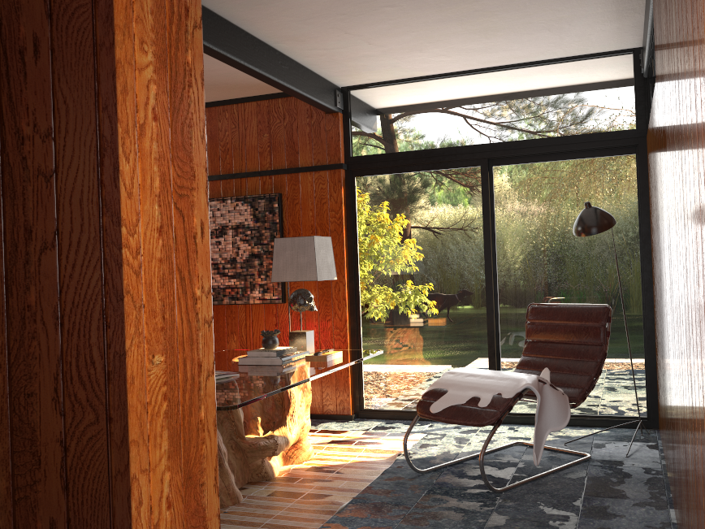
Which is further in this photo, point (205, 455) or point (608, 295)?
point (608, 295)

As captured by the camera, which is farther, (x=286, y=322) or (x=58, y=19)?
(x=286, y=322)

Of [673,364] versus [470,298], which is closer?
[673,364]

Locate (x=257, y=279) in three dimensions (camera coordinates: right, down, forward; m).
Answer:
(-0.76, 0.12, 5.74)

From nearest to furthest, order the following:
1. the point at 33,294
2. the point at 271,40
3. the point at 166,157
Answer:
the point at 33,294
the point at 166,157
the point at 271,40

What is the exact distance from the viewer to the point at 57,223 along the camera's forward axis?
131 centimetres

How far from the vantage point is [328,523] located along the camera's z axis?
3.28 meters

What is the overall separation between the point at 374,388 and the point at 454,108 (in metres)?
2.20

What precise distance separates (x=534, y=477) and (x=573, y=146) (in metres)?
2.35

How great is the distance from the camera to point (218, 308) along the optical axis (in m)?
5.94

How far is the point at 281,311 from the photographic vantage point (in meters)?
5.74

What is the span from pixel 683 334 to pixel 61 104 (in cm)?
188

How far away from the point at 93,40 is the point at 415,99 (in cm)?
420

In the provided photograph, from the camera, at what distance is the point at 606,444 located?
14.7 feet

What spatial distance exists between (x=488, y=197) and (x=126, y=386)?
4.09m

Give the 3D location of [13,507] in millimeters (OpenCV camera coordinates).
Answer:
(-556, 399, 1192)

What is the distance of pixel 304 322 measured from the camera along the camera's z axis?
18.6 ft

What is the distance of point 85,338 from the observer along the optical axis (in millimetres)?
1360

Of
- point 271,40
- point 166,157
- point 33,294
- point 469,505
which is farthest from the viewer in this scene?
point 271,40

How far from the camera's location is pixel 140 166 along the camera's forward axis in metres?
1.53

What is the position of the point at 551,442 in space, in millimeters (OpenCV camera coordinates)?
(1269, 1136, 4585)

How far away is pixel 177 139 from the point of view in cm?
167

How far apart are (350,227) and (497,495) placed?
2576 millimetres
